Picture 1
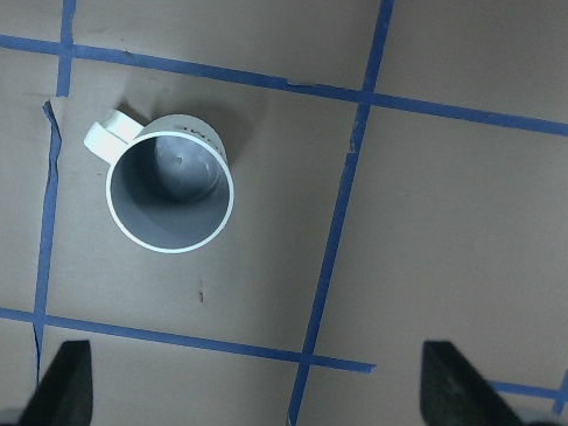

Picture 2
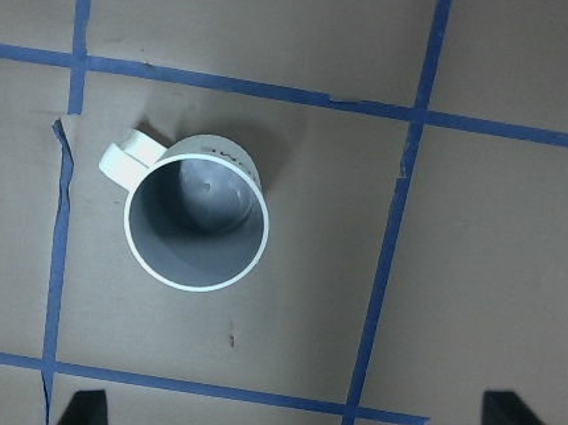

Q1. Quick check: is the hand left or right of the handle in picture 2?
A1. Right.

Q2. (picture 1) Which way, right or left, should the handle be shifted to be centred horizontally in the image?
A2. Right.

